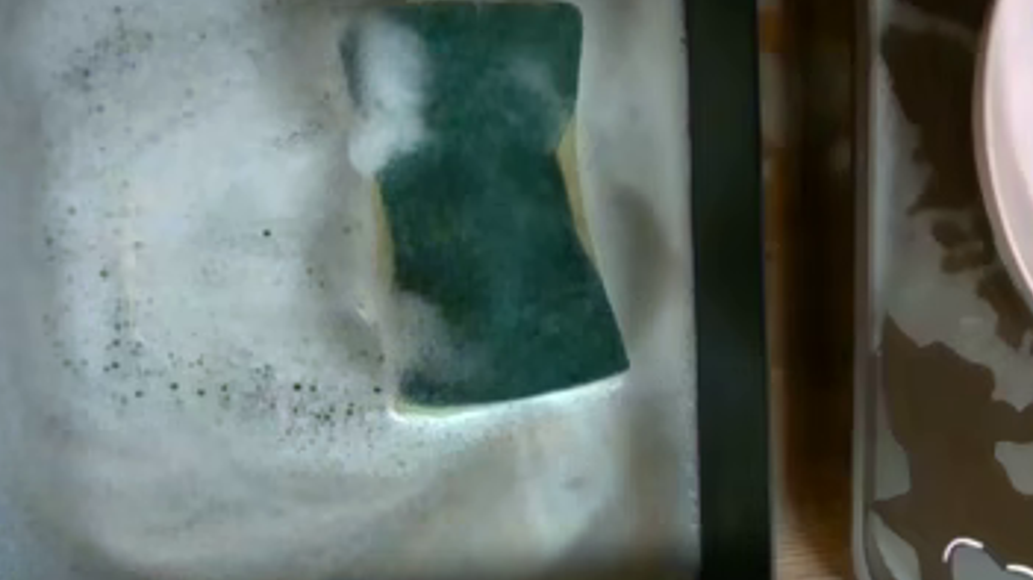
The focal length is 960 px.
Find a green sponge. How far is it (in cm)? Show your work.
Pixel: (460, 66)
Endpoints: (456, 0), (509, 400)
Size in pixels = sqrt((509 - 456)**2 + (400 - 0)**2) = 403 px
Real size ~ 8.8 cm
Distance from the camera = focal length * real size / size in pixels = 960 * 8.8 / 403 = 21.0 cm
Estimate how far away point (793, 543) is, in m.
0.269
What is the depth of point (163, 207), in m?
0.223
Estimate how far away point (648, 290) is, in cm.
25.0
